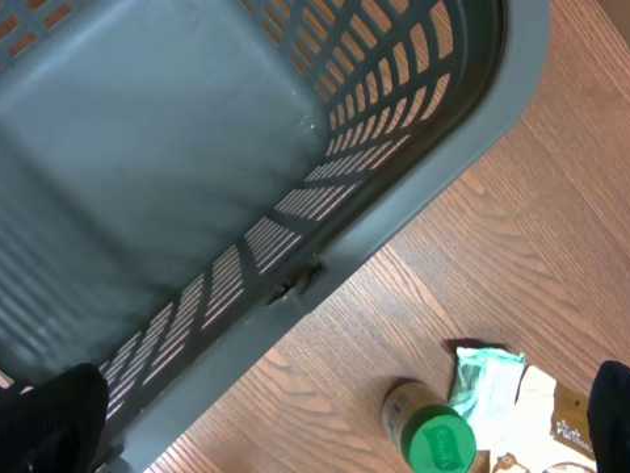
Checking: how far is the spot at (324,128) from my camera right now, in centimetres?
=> 40.9 centimetres
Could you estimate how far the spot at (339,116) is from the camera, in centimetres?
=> 38.4 centimetres
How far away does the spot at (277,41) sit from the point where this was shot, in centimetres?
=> 38.9 centimetres
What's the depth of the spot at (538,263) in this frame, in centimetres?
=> 47.7 centimetres
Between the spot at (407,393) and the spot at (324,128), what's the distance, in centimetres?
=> 27.7 centimetres
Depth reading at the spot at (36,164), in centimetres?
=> 37.6 centimetres
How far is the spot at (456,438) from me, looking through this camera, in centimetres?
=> 37.7 centimetres
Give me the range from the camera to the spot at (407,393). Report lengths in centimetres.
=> 42.8 centimetres
